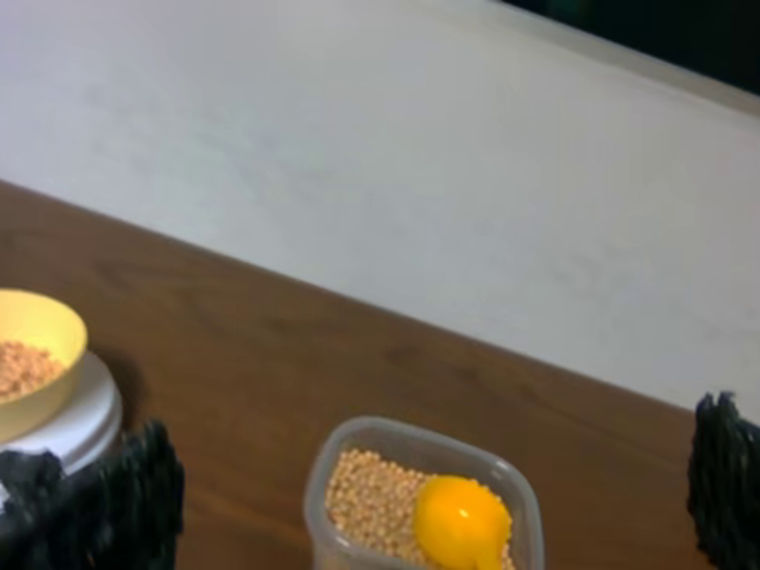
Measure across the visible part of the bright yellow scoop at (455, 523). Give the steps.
Actual span ≈ 6.6 cm
Edges: (414, 523), (510, 523)
Apparent span = 510 - 414 = 96 px
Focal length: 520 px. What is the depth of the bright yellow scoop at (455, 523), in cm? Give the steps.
Depth = focal length * actual span / apparent span = 520 * 6.6 / 96 = 35.8 cm
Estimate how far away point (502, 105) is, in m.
0.55
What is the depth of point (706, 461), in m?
0.09
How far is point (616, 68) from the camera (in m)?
0.53
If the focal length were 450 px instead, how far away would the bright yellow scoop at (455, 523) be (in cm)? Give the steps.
Depth = focal length * actual span / apparent span = 450 * 6.6 / 96 = 30.9 cm
